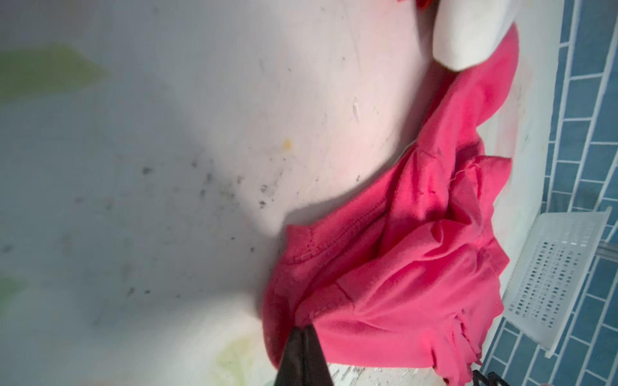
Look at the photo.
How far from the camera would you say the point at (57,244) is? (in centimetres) Maybe 6 cm.
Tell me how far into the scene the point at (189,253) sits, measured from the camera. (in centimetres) About 8 cm from the camera.
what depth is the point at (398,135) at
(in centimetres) Estimated at 14 cm.
